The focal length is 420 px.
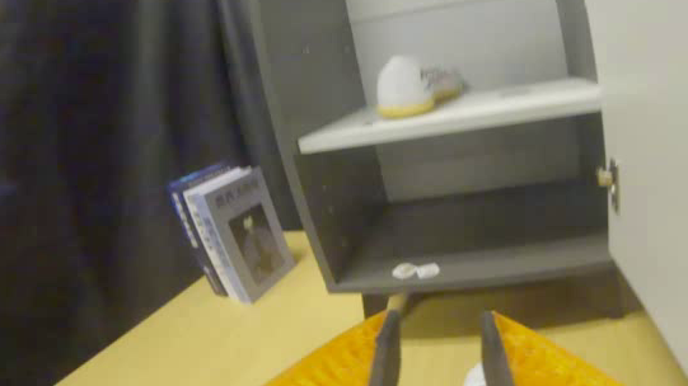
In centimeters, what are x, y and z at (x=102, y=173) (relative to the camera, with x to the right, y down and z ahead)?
(-54.4, -3.1, 81.2)

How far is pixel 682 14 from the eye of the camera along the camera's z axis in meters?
0.160

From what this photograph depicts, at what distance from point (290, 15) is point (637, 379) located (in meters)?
0.634

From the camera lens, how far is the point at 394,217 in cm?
67.8

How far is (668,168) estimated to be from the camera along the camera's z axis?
0.755 ft

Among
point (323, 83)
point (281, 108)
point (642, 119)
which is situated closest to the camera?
point (642, 119)

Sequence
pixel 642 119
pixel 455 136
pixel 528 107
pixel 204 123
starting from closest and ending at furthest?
1. pixel 642 119
2. pixel 528 107
3. pixel 455 136
4. pixel 204 123

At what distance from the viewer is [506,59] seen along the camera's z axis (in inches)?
23.27

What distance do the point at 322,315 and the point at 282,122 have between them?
39.1 centimetres

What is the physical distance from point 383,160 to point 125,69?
0.652m

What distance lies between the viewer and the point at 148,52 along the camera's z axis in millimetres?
880

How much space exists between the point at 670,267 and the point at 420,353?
1.180 feet

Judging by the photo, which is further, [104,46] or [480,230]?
[104,46]

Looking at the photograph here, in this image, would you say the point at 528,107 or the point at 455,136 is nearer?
the point at 528,107

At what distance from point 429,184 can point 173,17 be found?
80.0 centimetres

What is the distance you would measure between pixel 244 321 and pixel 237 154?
1.892 feet

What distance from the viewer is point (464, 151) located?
69.1cm

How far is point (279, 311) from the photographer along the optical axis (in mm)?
709

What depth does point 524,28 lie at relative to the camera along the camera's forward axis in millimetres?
561

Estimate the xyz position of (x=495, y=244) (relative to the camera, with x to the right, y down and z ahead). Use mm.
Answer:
(191, 79, 508)

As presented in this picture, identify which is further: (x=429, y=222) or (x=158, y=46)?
(x=158, y=46)

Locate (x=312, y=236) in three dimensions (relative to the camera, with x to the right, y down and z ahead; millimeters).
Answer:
(-39, 60, 496)

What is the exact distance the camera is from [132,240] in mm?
866
